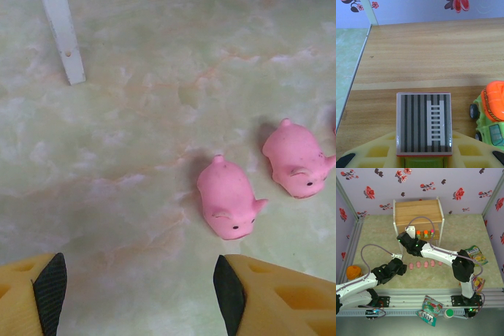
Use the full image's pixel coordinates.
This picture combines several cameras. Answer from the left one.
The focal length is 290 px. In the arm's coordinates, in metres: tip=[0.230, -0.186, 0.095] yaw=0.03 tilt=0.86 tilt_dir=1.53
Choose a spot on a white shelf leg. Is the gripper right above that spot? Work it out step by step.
White shelf leg: pixel (61, 33)
Where the gripper would land: (130, 257)
Gap right in the picture ≈ -0.043 m
Gap up in the picture ≈ 0.114 m
Picture right, in the arm's axes = (cos(yaw), sin(yaw)) = (cos(0.03), sin(0.03)) = (1.000, 0.030)
Picture up, in the arm's axes = (-sin(yaw), cos(yaw)) = (-0.030, 1.000)
Move = gap right * picture right + gap up * picture up = -0.043 * (1.000, 0.030) + 0.114 * (-0.030, 1.000) = (-0.046, 0.113) m
New position = tip + move = (0.230, -0.186) + (-0.046, 0.113) = (0.184, -0.073) m
Distance to move = sqrt((-0.046)^2 + 0.113^2) = 0.122 m
Lined up (within 0.02 m)? 0.122 >= 0.02, so no
